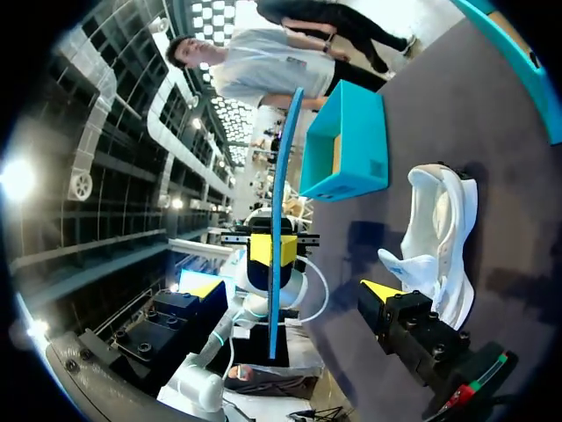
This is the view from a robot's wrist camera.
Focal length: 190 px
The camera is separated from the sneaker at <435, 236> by 0.20m.
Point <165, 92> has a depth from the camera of 3.38m.
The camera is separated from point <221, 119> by 6.92m.
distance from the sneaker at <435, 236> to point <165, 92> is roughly 6.07m
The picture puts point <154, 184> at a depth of 4.78m.
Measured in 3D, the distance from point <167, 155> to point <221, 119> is 3.20m.
